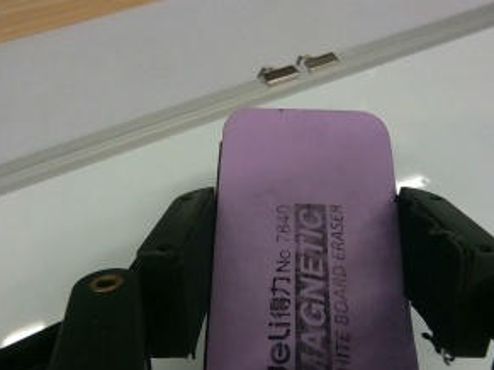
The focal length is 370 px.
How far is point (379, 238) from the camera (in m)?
0.087
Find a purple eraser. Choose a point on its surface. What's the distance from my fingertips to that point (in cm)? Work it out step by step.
Where the fingertips would meet: pixel (303, 228), depth ≈ 11.4 cm
Purple eraser: pixel (309, 341), depth ≈ 7.7 cm
Ahead = object depth - fingertip depth = 7.7 - 11.4 = -3.7 cm
Right of the fingertips ≈ -0.2 cm
Down from the fingertips ≈ 2.1 cm
Total distance = sqrt(ahead^2 + right^2 + down^2) = sqrt((-3.7)^2 + (-0.2)^2 + 2.1^2) = 4.3 cm
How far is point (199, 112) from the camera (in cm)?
19.3
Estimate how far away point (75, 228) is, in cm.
16.4
